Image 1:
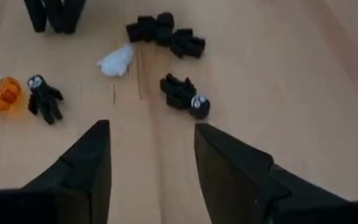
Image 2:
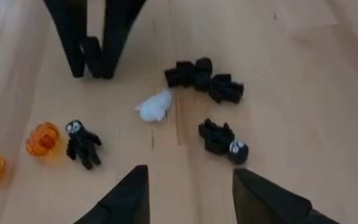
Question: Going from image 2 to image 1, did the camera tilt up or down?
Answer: down

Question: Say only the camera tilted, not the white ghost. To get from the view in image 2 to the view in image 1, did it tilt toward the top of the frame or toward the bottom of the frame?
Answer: toward the bottom of the frame

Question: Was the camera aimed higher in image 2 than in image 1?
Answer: yes

